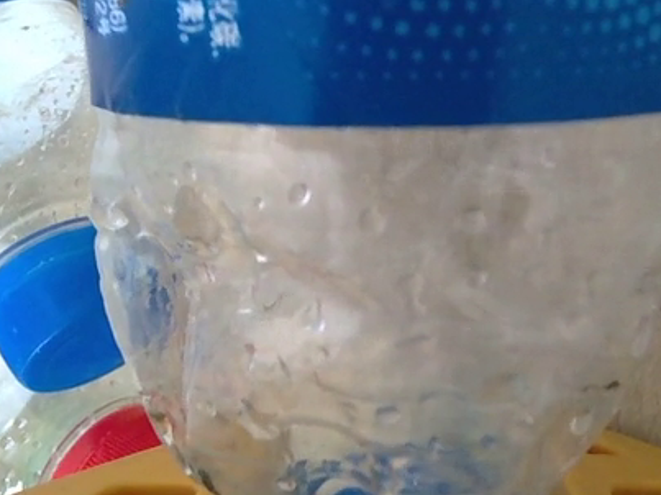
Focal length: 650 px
- the surface at (15, 461) to the surface at (30, 420) dist (centimetres): 1.1
- the surface at (89, 328) to the surface at (217, 127) dist (centimetres): 8.0
- the surface at (504, 120) to the surface at (337, 238) dist (centimetres): 1.6
- depth reading for the surface at (15, 461) (centimetres): 14.8
- the surface at (79, 281) camera distance (centimetres): 11.8
- distant one of the surface at (337, 238), the surface at (89, 328): surface at (89, 328)
